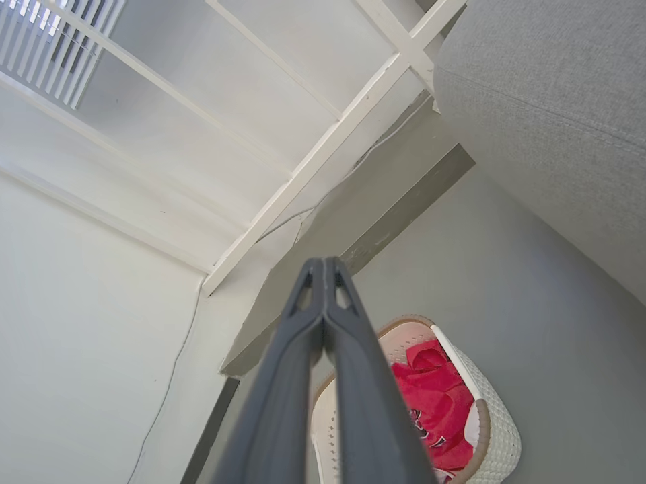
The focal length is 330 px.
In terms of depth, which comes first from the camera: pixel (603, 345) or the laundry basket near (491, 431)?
laundry basket near (491, 431)

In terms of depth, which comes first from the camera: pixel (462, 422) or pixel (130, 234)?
pixel (462, 422)

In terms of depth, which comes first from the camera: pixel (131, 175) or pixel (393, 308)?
pixel (393, 308)

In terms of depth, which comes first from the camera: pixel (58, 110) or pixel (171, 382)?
pixel (58, 110)

